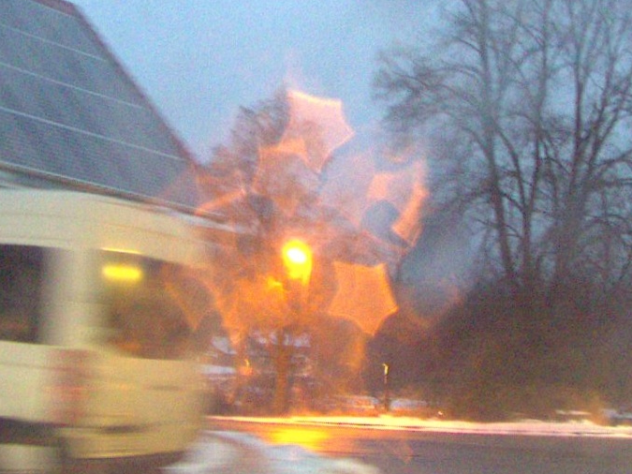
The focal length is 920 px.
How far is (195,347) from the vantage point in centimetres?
842

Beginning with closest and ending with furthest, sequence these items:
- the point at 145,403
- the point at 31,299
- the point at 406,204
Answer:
the point at 31,299, the point at 145,403, the point at 406,204

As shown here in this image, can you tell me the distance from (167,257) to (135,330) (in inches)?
28.4

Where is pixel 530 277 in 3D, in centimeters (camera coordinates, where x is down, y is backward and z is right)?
(168, -3912, 888)

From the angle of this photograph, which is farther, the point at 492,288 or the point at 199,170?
the point at 492,288

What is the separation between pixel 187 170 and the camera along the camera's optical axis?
17.3m

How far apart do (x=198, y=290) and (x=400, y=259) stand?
53.5 m

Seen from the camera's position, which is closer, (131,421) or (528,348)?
(131,421)

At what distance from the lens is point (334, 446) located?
11.3 metres

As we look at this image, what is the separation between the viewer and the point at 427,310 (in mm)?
36030

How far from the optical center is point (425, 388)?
3231cm

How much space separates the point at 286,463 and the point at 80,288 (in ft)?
18.8

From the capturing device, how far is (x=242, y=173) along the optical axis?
41.7 m

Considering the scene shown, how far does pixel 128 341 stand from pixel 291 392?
28.7m

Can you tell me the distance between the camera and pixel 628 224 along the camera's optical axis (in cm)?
3838

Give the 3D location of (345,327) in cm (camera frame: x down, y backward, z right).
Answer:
(395, -4184, 133)

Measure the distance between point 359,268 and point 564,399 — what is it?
13.6m

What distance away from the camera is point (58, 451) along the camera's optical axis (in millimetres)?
6942

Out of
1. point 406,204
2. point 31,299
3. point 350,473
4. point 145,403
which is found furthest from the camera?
point 406,204

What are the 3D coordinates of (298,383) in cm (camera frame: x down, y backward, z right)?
(554, -3596, -72)

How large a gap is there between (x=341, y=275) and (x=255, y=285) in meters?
3.49

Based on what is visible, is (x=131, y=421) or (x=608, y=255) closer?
(x=131, y=421)

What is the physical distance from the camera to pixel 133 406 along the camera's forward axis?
7.50 m
